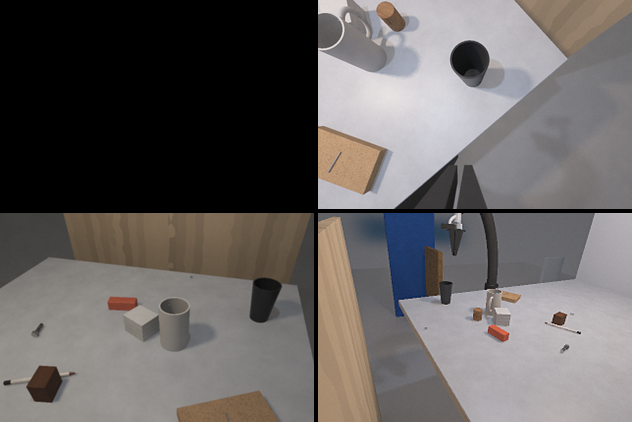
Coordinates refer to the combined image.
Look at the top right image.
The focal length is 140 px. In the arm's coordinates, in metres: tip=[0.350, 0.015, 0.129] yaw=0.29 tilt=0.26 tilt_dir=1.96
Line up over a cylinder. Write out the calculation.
Cylinder: pixel (391, 16)
Where the gripper would land: (473, 139)
Gap right in the image ≈ -0.172 m
Gap up in the image ≈ 0.261 m
Image right, in the arm's axes = (cos(yaw), sin(yaw)) = (cos(0.29), sin(0.29)) = (0.958, 0.286)
Image up, in the arm's axes = (-sin(yaw), cos(yaw)) = (-0.286, 0.958)
Move = gap right × image right + gap up × image up = -0.172 × (0.958, 0.286) + 0.261 × (-0.286, 0.958) = (-0.239, 0.201) m
Target = tip + move = (0.350, 0.015) + (-0.239, 0.201) = (0.111, 0.216) m
Distance to move = √((-0.239)² + 0.201²) = 0.312 m
Lined up before the move (within 0.02 m)? 0.312 ≥ 0.02, so no
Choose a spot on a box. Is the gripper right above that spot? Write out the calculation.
Box: pixel (350, 162)
Where the gripper would land: (473, 139)
Gap right in the image ≈ -0.259 m
Gap up in the image ≈ -0.045 m
Image right, in the arm's axes = (cos(yaw), sin(yaw)) = (cos(0.29), sin(0.29)) = (0.958, 0.286)
Image up, in the arm's axes = (-sin(yaw), cos(yaw)) = (-0.286, 0.958)
Move = gap right × image right + gap up × image up = -0.259 × (0.958, 0.286) + (-0.045) × (-0.286, 0.958) = (-0.235, -0.117) m
Target = tip + move = (0.350, 0.015) + (-0.235, -0.117) = (0.115, -0.102) m
Distance to move = √((-0.235)² + (-0.117)²) = 0.263 m
Lined up (within 0.02 m)? 0.263 ≥ 0.02, so no
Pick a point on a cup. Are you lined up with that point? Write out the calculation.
Cup: pixel (470, 62)
Where the gripper would land: (473, 139)
Gap right in the image ≈ -0.006 m
Gap up in the image ≈ 0.167 m
Image right, in the arm's axes = (cos(yaw), sin(yaw)) = (cos(0.29), sin(0.29)) = (0.958, 0.286)
Image up, in the arm's axes = (-sin(yaw), cos(yaw)) = (-0.286, 0.958)
Move = gap right × image right + gap up × image up = -0.006 × (0.958, 0.286) + 0.167 × (-0.286, 0.958) = (-0.054, 0.158) m
Target = tip + move = (0.350, 0.015) + (-0.054, 0.158) = (0.296, 0.173) m
Distance to move = √((-0.054)² + 0.158²) = 0.167 m
Lined up (within 0.02 m)? 0.167 ≥ 0.02, so no
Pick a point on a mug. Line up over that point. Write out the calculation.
Mug: pixel (349, 41)
Where the gripper would land: (473, 139)
Gap right in the image ≈ -0.208 m
Gap up in the image ≈ 0.178 m
Image right, in the arm's axes = (cos(yaw), sin(yaw)) = (cos(0.29), sin(0.29)) = (0.958, 0.286)
Image up, in the arm's axes = (-sin(yaw), cos(yaw)) = (-0.286, 0.958)
Move = gap right × image right + gap up × image up = -0.208 × (0.958, 0.286) + 0.178 × (-0.286, 0.958) = (-0.250, 0.111) m
Target = tip + move = (0.350, 0.015) + (-0.250, 0.111) = (0.100, 0.126) m
Distance to move = √((-0.250)² + 0.111²) = 0.274 m
Lined up before the move (within 0.02 m)? 0.274 ≥ 0.02, so no
